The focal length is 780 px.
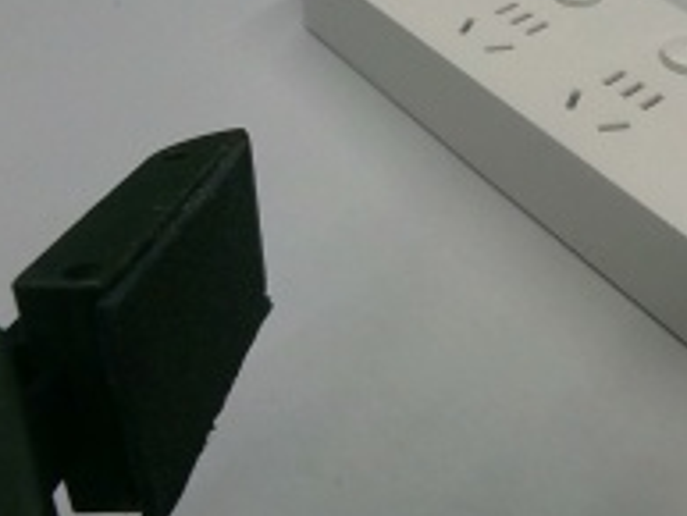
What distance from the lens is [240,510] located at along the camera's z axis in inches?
6.50

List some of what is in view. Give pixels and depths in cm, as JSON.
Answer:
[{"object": "power strip", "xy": [581, 90], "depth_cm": 18.8}]

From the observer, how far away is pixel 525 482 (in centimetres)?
15.8

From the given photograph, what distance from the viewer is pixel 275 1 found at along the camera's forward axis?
0.286 m

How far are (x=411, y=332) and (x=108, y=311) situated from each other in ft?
0.388

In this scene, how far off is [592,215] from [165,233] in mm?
121

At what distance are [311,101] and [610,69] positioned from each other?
96mm

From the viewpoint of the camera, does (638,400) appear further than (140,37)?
No

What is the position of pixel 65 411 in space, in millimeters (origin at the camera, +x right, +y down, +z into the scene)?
(-26, 14, 80)

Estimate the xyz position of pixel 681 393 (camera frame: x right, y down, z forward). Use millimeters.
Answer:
(76, 31, 165)

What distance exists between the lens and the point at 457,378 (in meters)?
0.177

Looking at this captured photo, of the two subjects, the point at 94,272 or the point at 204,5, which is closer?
the point at 94,272

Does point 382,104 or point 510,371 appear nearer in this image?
point 510,371

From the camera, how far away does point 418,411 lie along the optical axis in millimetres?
173

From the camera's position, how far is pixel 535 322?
18.3 centimetres

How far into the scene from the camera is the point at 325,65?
0.846 ft

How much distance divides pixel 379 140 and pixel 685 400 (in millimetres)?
116

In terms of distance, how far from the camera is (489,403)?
17.1cm
